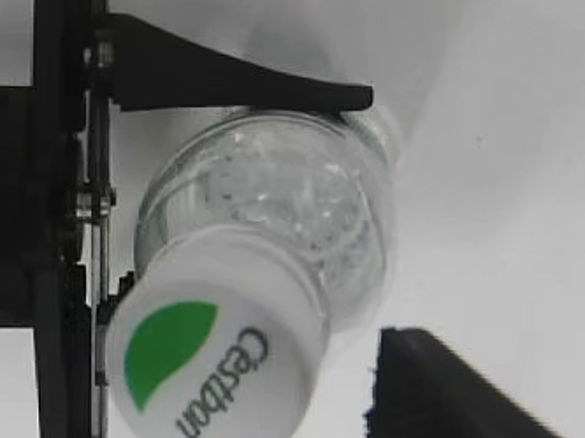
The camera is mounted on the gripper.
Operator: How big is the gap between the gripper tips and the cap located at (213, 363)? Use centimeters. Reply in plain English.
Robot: Straight-line range from the fingertips to the cap located at (213, 363): 0.9cm.
